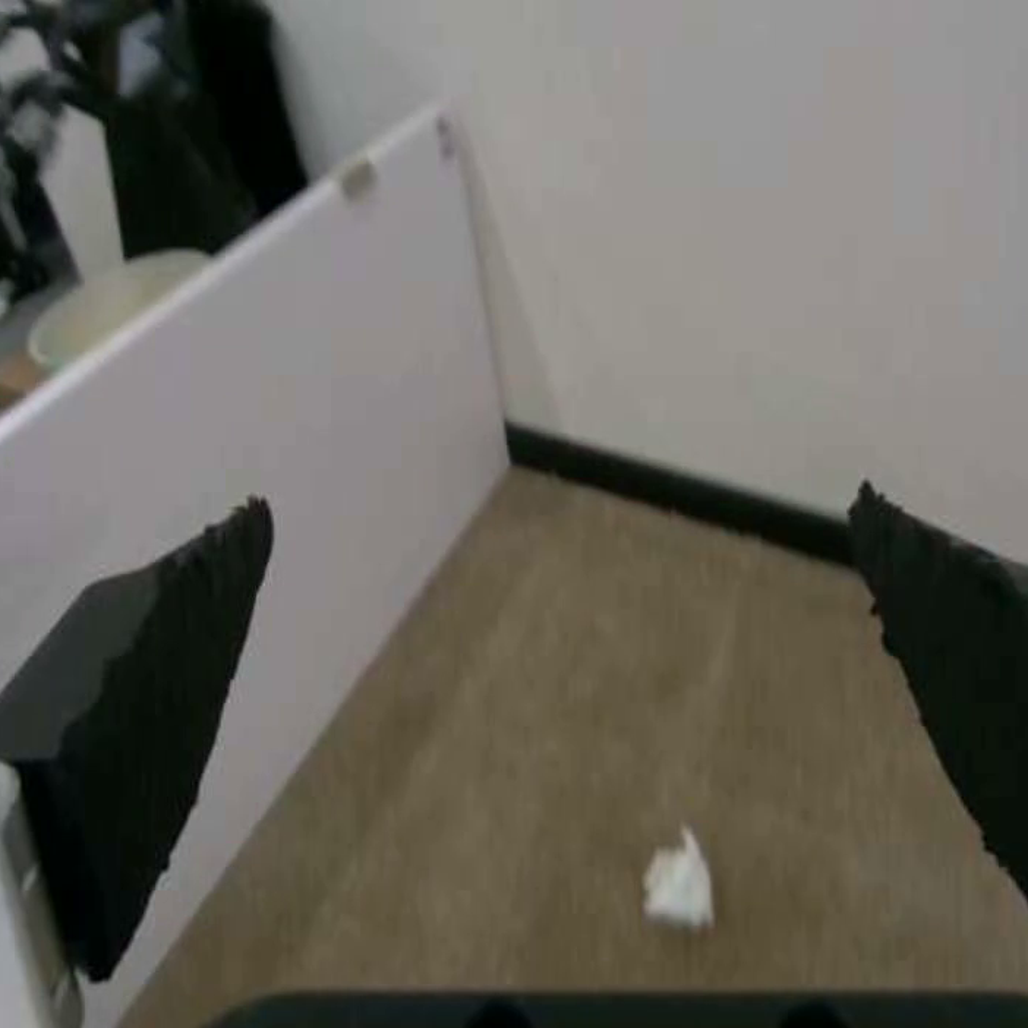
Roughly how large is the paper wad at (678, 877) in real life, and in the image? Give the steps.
Actual size ≈ 6.0 cm
Edge pixels: (643, 877), (710, 877)
Apparent size = 710 - 643 = 67 px
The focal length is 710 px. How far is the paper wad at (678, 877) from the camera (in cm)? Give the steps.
Depth = focal length · actual size / apparent size = 710 · 6.0 / 67 = 63.6 cm
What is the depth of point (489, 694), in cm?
80.4
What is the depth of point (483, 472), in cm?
98.5
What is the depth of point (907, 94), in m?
0.583
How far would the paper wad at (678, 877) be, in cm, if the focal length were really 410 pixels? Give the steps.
Depth = focal length · actual size / apparent size = 410 · 6.0 / 67 = 36.7 cm
